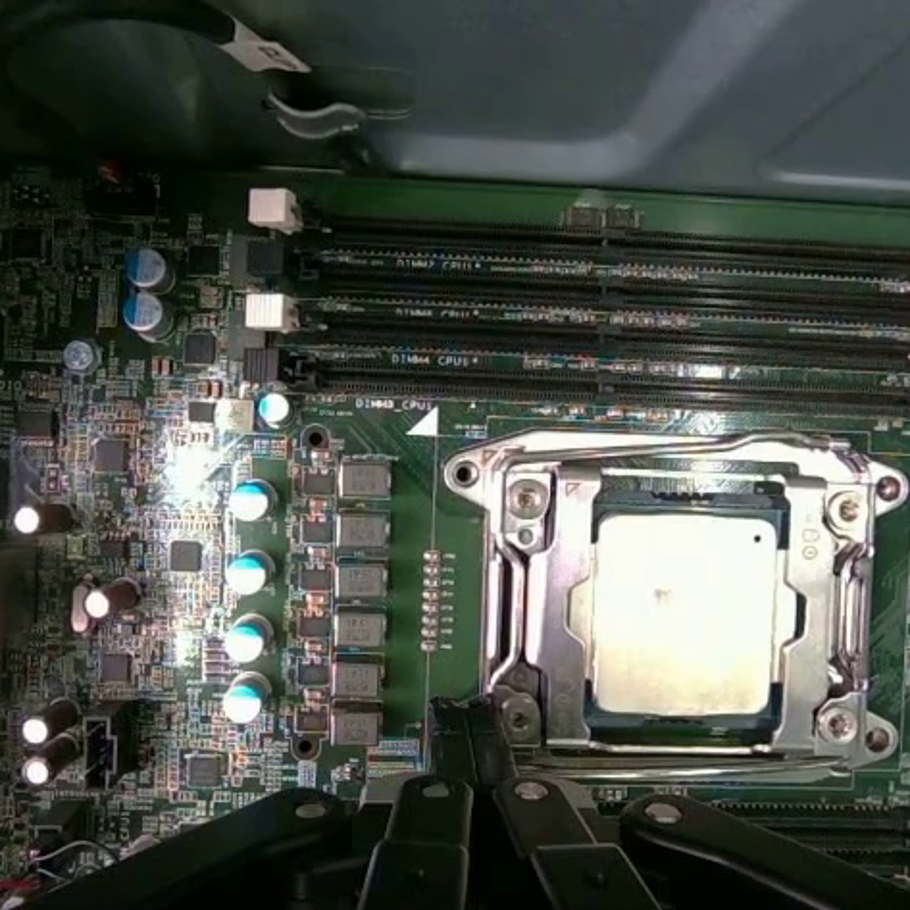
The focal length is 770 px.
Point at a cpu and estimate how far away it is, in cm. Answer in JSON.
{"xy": [683, 610], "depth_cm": 16.2}
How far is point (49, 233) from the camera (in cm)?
16.3
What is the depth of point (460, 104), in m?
0.143
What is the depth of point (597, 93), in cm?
13.7
